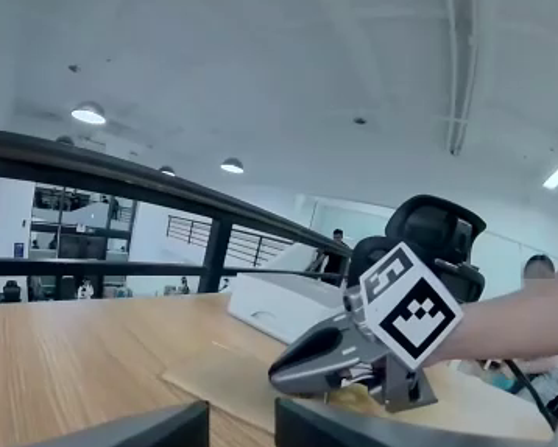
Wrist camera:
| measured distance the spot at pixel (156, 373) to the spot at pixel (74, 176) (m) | 0.397 |
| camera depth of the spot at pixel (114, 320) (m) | 0.267 |
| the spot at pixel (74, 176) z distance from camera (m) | 0.353 |
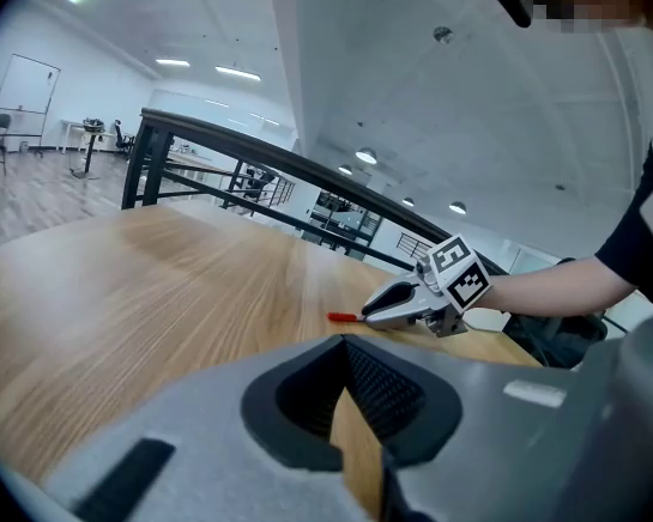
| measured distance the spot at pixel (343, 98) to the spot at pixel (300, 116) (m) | 1.374 |
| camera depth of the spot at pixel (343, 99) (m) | 3.232 |
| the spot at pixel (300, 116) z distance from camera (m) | 2.785 |
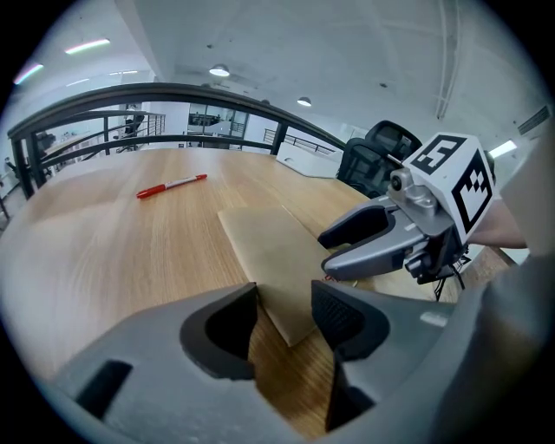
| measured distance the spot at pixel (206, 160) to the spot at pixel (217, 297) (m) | 0.403 |
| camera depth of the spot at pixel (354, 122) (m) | 3.729 |
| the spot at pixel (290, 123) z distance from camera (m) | 0.727 |
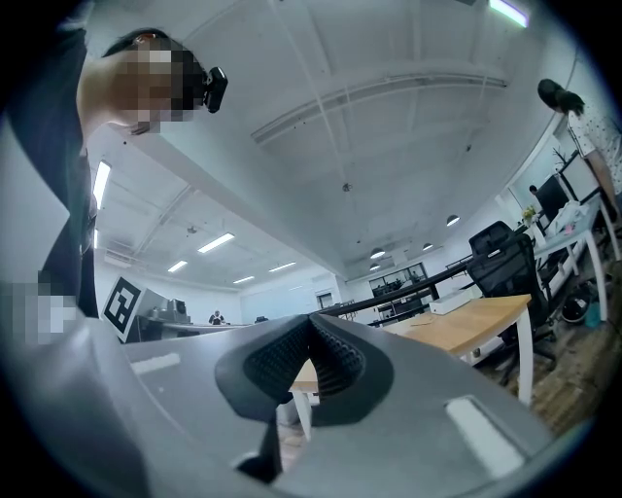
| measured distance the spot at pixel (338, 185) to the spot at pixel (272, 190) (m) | 1.878 |
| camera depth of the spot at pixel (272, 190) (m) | 2.166 |
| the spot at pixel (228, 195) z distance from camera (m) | 1.298 |
